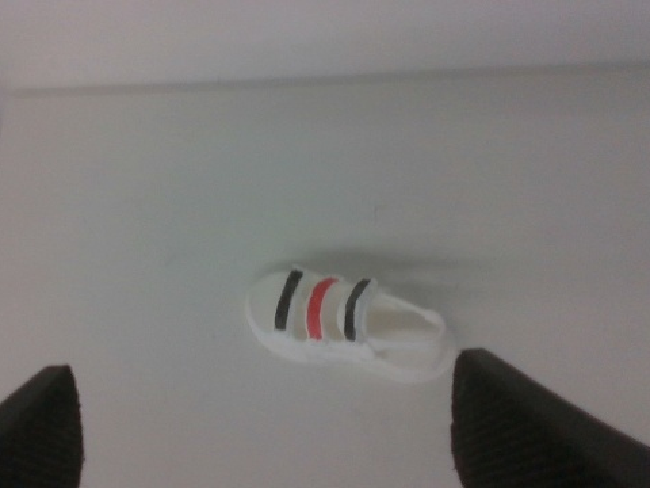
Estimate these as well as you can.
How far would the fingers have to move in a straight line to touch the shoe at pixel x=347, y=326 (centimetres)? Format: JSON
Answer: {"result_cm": 24.2}
